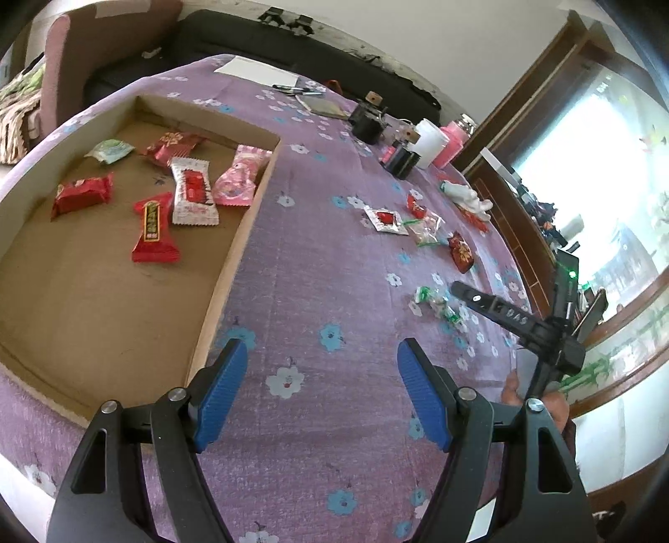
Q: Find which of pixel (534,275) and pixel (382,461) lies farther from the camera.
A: pixel (534,275)
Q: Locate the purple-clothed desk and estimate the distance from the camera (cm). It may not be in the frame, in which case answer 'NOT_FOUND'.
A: (318,267), 22.8cm
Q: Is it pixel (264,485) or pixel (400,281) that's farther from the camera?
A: pixel (400,281)
